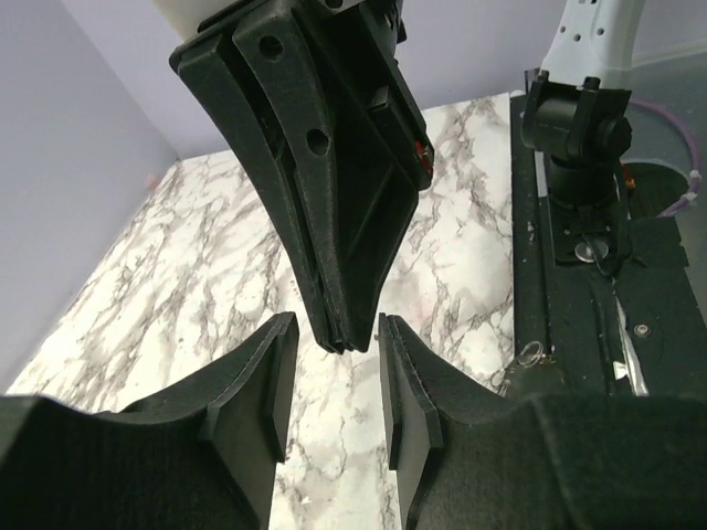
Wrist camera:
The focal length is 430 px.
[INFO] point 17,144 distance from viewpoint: 673 millimeters
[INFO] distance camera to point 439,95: 748 millimeters
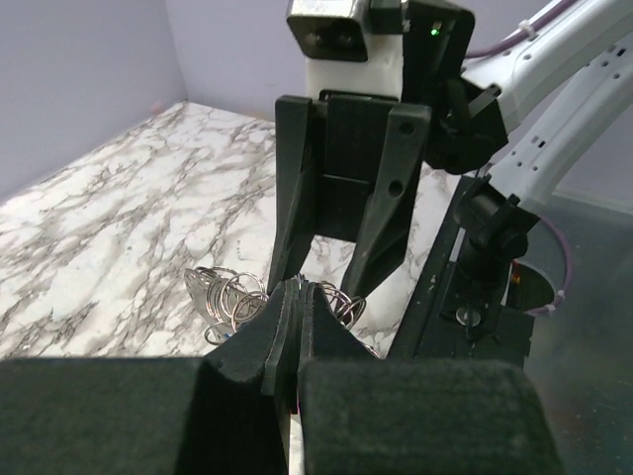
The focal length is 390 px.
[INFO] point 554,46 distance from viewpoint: 312 millimeters
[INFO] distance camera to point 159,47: 882 millimeters
